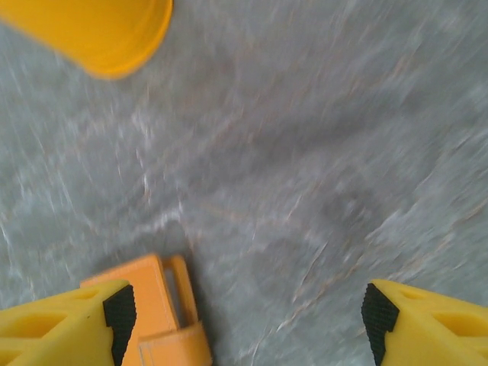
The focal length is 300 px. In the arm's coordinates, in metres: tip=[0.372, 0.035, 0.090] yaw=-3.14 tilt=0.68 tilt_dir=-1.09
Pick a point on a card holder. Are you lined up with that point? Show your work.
Card holder: at (156, 301)
Where the gripper would land if it went straight down: (294, 263)
Offset right in the picture ≈ -0.070 m
Offset up in the picture ≈ -0.020 m
Picture right, in the arm's axes = (cos(yaw), sin(yaw)) = (cos(-3.14), sin(-3.14)) = (-1.000, -0.002)
Picture up, in the arm's axes = (-sin(yaw), cos(yaw)) = (0.002, -1.000)
Move = offset right × picture right + offset up × picture up = -0.070 × (-1.000, -0.002) + (-0.020) × (0.002, -1.000) = (0.070, 0.020) m
New position = tip + move = (0.372, 0.035) + (0.070, 0.020) = (0.442, 0.055) m
Distance to move = √(0.070² + 0.020²) = 0.073 m
Lined up (within 0.02 m)? 0.073 ≥ 0.02, so no
